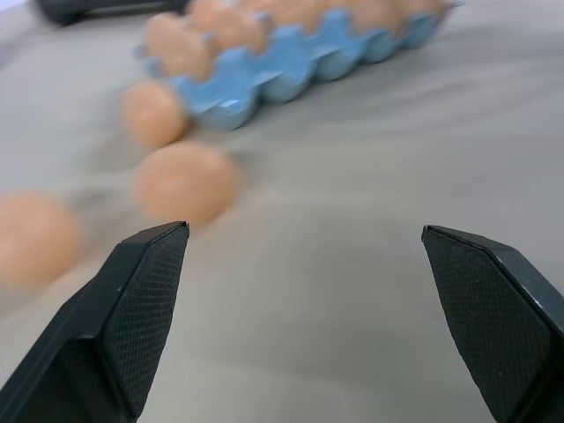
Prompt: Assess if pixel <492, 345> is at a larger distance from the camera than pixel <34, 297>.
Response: No

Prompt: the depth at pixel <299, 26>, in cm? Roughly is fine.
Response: 25

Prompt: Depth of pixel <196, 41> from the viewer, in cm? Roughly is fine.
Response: 24

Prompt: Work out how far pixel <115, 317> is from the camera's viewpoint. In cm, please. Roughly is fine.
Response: 6

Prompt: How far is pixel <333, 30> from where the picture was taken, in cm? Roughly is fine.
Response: 25

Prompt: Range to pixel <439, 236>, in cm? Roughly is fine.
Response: 10

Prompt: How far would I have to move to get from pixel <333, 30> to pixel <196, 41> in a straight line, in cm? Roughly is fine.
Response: 10

